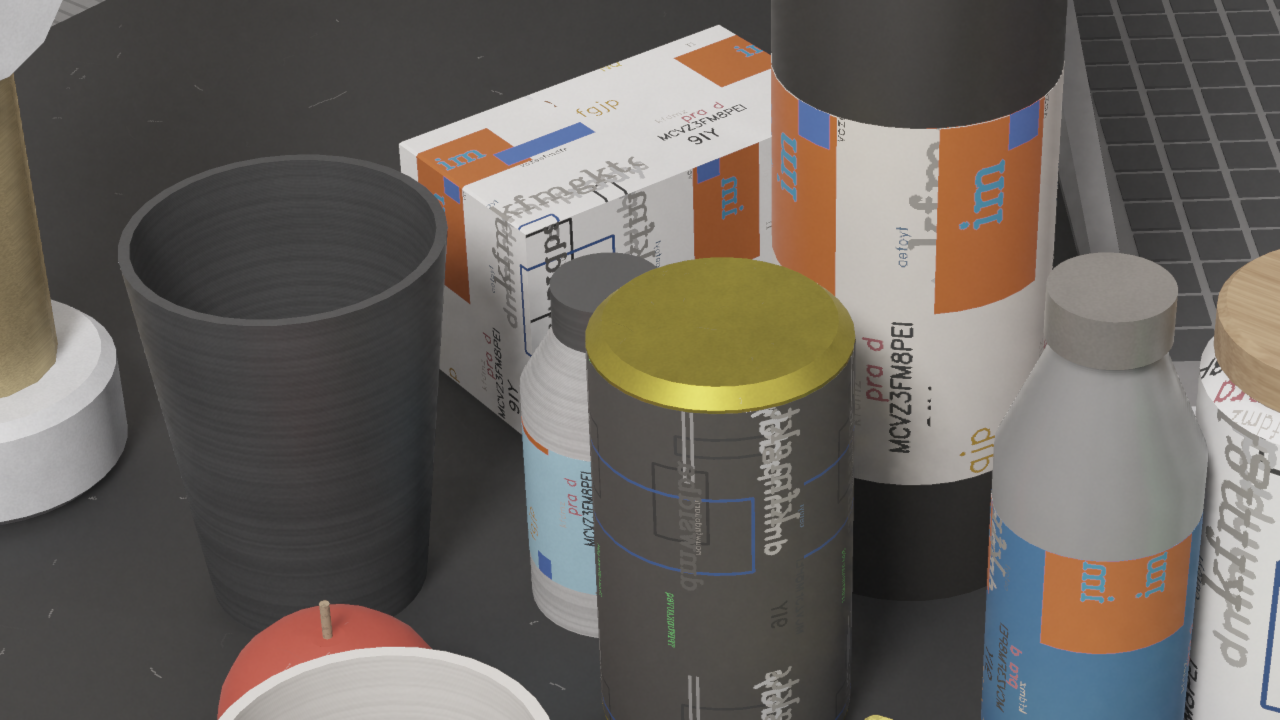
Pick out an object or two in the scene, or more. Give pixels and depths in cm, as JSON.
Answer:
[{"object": "can", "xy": [723, 493], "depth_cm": 71.3}, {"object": "cup", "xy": [298, 395], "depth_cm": 76.2}]

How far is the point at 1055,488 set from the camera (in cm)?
69.0

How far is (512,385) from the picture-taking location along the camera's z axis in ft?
2.922

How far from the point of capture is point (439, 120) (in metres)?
1.063

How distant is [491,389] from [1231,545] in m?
0.268

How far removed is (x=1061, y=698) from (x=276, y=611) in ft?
0.729

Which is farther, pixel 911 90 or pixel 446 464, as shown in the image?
pixel 446 464

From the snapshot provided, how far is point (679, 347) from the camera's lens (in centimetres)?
71.5

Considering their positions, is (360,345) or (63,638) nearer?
(360,345)

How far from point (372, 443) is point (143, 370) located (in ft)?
0.575

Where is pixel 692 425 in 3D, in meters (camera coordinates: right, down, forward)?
(0.012, 0.015, 0.702)

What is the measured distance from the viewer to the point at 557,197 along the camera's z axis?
2.839ft

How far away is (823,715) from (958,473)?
0.082 metres

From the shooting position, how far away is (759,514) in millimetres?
717

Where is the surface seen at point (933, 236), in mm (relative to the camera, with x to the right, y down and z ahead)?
(75, -32, 760)

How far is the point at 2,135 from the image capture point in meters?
0.825

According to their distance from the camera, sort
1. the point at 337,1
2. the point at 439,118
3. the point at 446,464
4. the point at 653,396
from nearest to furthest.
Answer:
the point at 653,396, the point at 446,464, the point at 439,118, the point at 337,1

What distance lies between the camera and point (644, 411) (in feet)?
2.316
